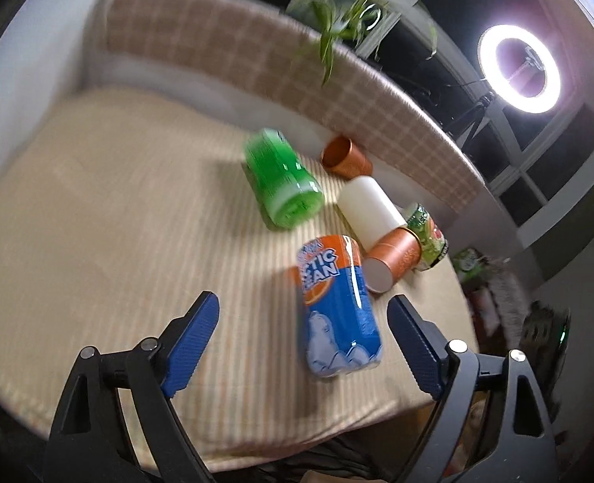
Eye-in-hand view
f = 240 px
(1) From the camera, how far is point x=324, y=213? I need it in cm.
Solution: 34.6 cm
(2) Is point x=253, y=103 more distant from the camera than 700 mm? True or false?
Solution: false
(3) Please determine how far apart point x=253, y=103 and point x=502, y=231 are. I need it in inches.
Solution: 39.5 in
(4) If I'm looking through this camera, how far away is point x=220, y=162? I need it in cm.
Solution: 29.0 cm
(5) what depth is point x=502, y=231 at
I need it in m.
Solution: 0.713 m
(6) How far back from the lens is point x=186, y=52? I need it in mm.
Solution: 251 mm
